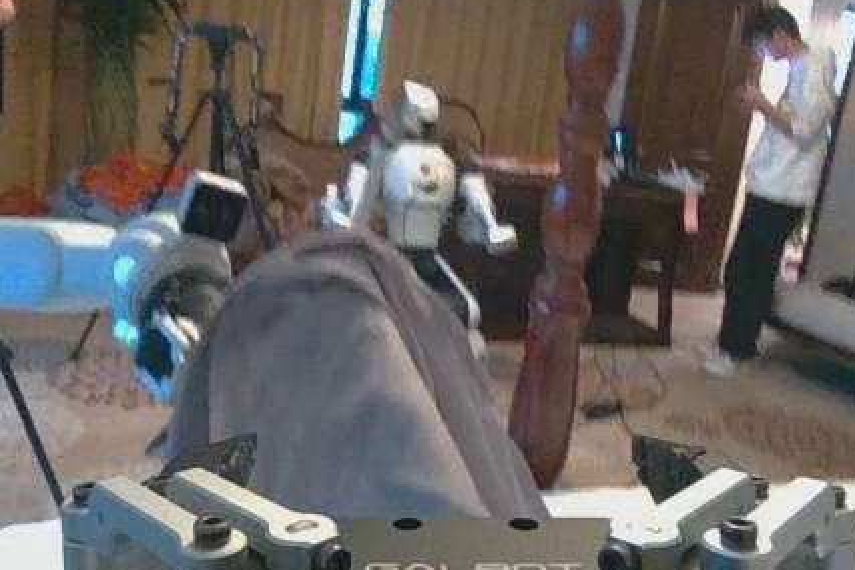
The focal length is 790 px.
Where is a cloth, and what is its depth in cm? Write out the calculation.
Pixel: (767, 223)
Edges: (724, 353), (775, 202)
Size in the image = sqrt((775 - 724)**2 + (353 - 202)**2) = 159 px
True size ~ 77.8 cm
Depth = focal length * true size / size in the image = 790 * 77.8 / 159 = 386.6 cm
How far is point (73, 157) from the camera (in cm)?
471.3
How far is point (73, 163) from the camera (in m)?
4.72
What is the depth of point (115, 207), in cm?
392.3
